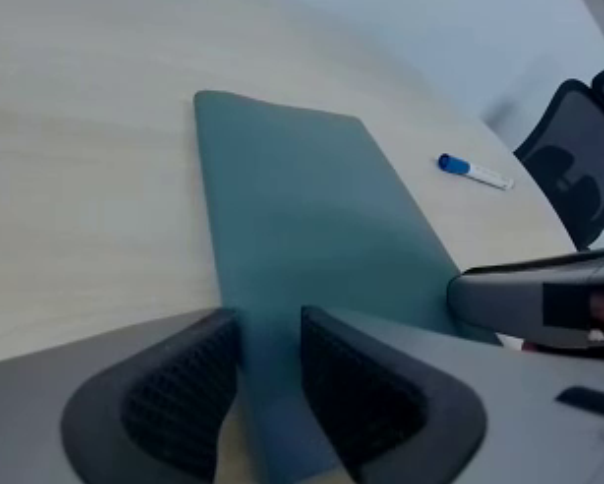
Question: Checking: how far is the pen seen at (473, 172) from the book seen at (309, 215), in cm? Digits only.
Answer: 26.7

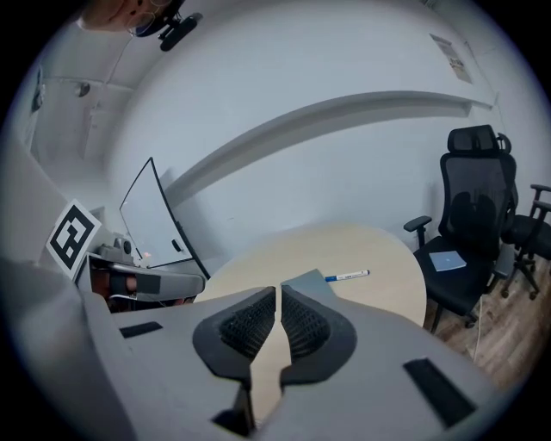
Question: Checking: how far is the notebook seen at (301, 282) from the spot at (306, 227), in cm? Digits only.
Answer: 54.6

